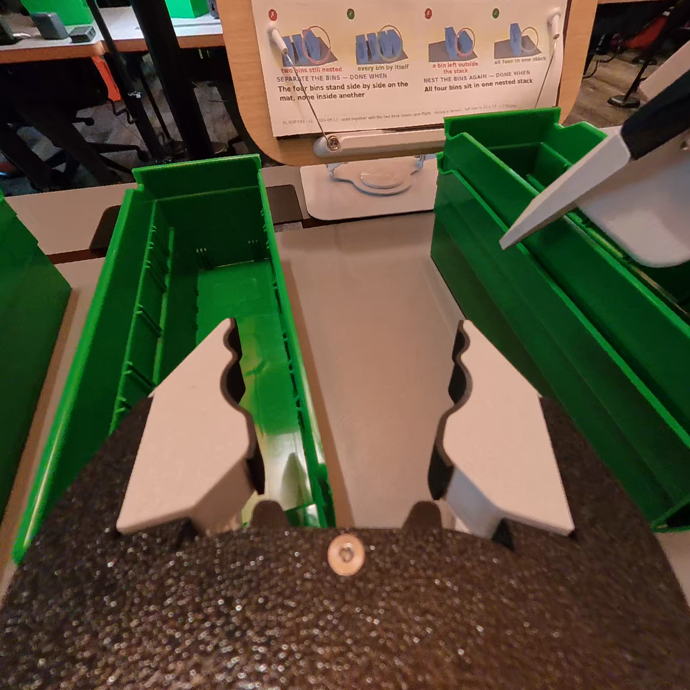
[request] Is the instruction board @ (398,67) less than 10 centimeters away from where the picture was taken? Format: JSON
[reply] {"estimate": false}
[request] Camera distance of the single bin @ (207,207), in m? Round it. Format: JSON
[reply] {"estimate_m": 0.29}
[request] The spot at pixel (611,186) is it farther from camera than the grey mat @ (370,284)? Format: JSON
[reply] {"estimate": false}
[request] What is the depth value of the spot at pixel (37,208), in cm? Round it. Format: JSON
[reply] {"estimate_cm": 42}
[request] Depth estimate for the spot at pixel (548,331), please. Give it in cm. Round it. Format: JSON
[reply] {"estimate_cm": 17}
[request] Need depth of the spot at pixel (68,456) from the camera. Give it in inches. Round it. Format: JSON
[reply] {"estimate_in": 5}
